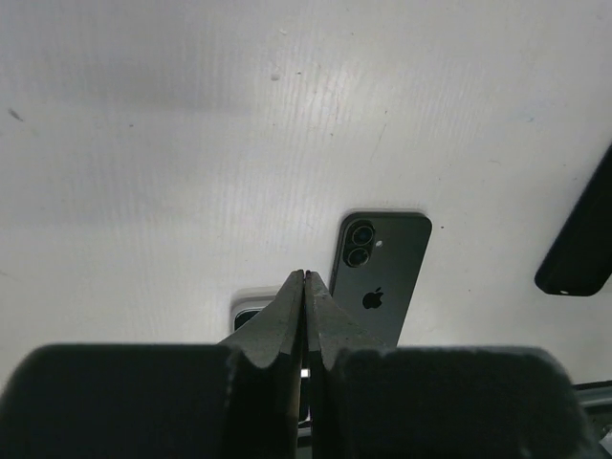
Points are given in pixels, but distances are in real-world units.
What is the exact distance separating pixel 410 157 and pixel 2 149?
23.4 centimetres

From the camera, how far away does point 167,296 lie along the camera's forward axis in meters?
0.256

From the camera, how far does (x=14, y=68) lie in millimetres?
177

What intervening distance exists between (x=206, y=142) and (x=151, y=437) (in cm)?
20.3

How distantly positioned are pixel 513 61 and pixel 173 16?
0.204 meters

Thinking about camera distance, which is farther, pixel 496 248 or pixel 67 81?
pixel 496 248

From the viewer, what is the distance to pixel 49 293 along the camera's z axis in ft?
0.768

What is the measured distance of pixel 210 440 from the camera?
3.3cm

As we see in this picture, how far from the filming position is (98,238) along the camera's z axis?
225mm

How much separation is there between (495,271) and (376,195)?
0.145 metres

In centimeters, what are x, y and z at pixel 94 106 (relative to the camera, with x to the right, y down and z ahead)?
(-11.1, -6.7, 19.3)

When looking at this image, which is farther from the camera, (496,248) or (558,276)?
(558,276)

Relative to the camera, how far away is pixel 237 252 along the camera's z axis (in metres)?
0.253

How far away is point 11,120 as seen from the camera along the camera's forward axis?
187 millimetres

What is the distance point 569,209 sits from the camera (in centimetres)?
31.2

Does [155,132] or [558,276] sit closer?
[155,132]

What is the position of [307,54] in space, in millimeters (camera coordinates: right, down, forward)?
(-1, -100, 206)

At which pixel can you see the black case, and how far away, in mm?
(579, 244), 324 mm

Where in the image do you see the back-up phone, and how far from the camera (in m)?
[382,273], 0.285 m
